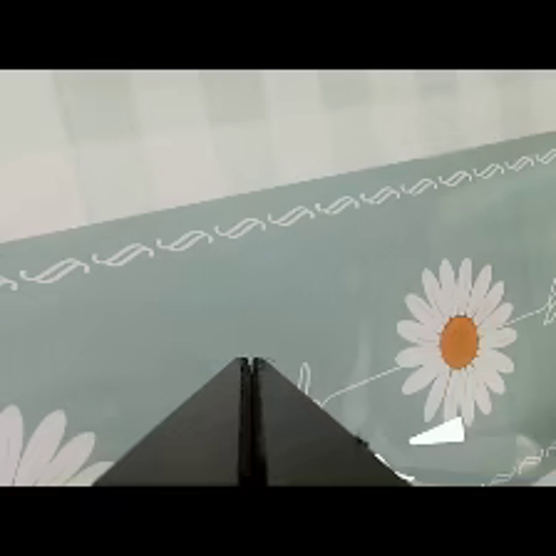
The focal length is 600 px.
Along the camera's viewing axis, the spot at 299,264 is 36.0 cm out.
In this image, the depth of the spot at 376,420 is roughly 38.8 cm.
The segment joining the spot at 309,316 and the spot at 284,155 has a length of 9.8 cm.
